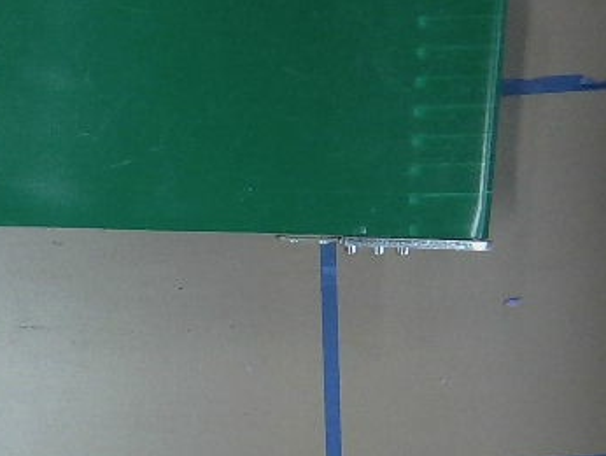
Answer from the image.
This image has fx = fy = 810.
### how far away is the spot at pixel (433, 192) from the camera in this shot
approx. 442 mm

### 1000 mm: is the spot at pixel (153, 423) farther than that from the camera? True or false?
false

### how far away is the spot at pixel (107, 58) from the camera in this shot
approx. 418 mm

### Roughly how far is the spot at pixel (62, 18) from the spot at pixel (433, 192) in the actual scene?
approx. 214 mm

